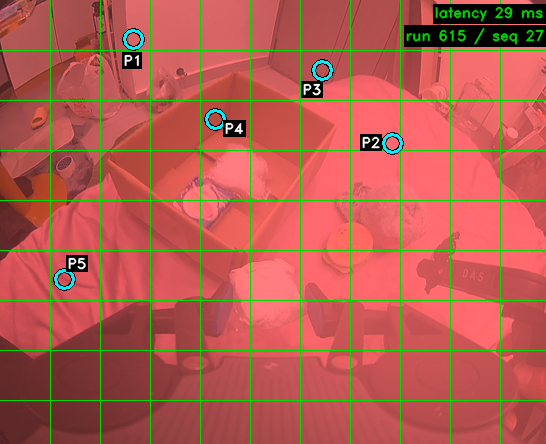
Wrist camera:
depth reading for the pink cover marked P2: 41 centimeters.
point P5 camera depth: 21 centimeters.
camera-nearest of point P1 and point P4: Point P4.
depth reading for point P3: 122 centimeters.
